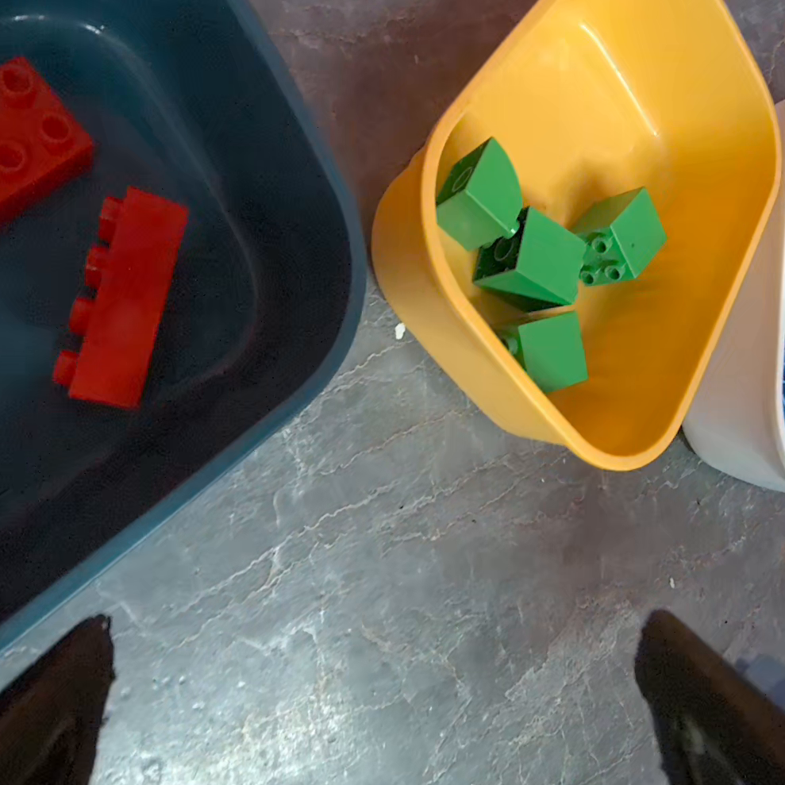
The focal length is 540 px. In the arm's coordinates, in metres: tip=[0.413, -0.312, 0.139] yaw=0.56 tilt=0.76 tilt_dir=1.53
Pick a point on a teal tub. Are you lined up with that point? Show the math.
Teal tub: at (304, 197)
Going straight down, the gripper lands at: (214, 526)
Offset right in the picture ≈ 0.015 m
Offset up in the picture ≈ 0.106 m
Picture right, in the arm's axes = (cos(yaw), sin(yaw)) = (cos(0.56), sin(0.56)) = (0.847, 0.531)
Picture up, in the arm's axes = (-sin(yaw), cos(yaw)) = (-0.531, 0.847)
Move = offset right · picture right + offset up · picture up = 0.015 · (0.847, 0.531) + 0.106 · (-0.531, 0.847) = (-0.044, 0.098) m
Goal = tip + move = (0.413, -0.312) + (-0.044, 0.098) = (0.369, -0.214) m
Length of the move = √((-0.044)² + 0.098²) = 0.107 m
Lined up (within 0.02 m)? 0.107 ≥ 0.02, so no
